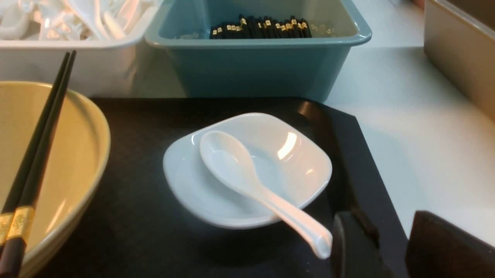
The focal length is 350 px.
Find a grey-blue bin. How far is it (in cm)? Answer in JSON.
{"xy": [273, 66], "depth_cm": 36.1}
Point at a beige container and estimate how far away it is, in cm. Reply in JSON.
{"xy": [459, 25], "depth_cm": 39.9}
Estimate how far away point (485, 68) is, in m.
0.378
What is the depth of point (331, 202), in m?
0.285
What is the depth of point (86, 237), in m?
0.265
